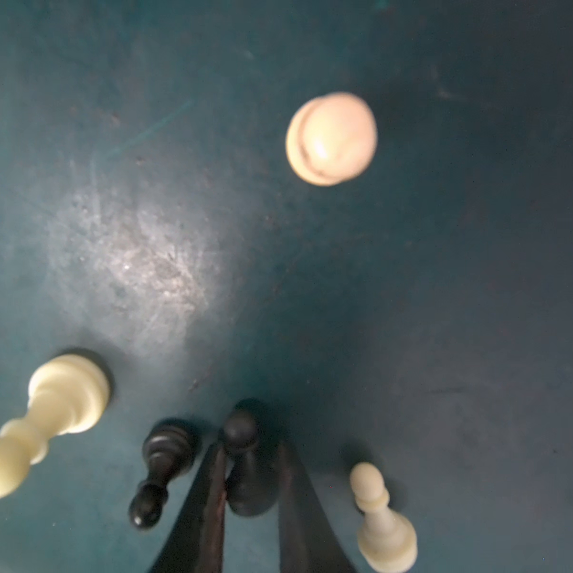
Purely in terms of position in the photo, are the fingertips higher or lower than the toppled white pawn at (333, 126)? Lower
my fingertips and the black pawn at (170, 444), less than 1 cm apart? No
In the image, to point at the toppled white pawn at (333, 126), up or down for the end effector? Up
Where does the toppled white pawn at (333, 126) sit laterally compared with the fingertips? Right: 1.3 cm
